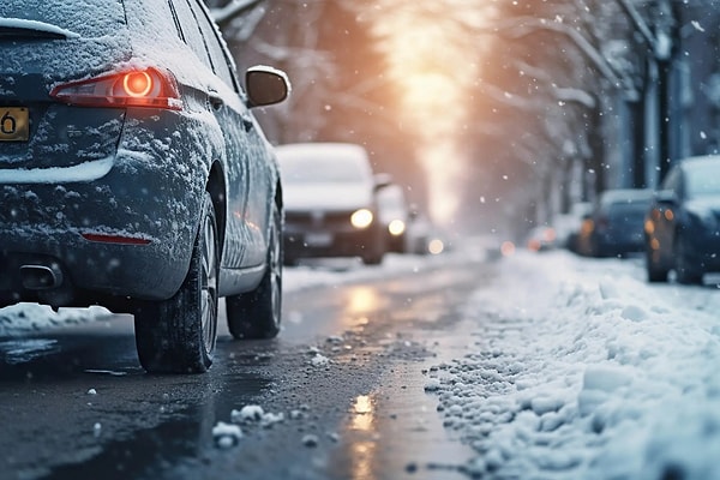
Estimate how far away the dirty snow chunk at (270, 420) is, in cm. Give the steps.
Edge pixels: (259, 422), (284, 415)
Real size ≈ 8.9 cm
Apparent size = sqrt((284 - 259)^2 + (422 - 415)^2) = 26 px
Focal length ≈ 1350 px
Distance from the camera = focal length * real size / apparent size = 1350 * 8.9 / 26 = 462.1 cm
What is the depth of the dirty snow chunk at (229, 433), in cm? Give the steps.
Edge pixels: (212, 434), (243, 434)
Real size ≈ 10.2 cm
Apparent size = 243 - 212 = 31 px
Distance from the camera = focal length * real size / apparent size = 1350 * 10.2 / 31 = 444.2 cm
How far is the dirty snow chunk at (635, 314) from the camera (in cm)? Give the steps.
Edge pixels: (622, 310), (646, 317)
Real size ≈ 13.2 cm
Apparent size = sqrt((646 - 622)^2 + (317 - 310)^2) = 25 px
Distance from the camera = focal length * real size / apparent size = 1350 * 13.2 / 25 = 712.8 cm
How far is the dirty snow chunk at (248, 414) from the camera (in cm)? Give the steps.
Edge pixels: (230, 415), (264, 411)
Real size ≈ 12.4 cm
Apparent size = sqrt((264 - 230)^2 + (415 - 411)^2) = 34 px
Distance from the camera = focal length * real size / apparent size = 1350 * 12.4 / 34 = 492.4 cm
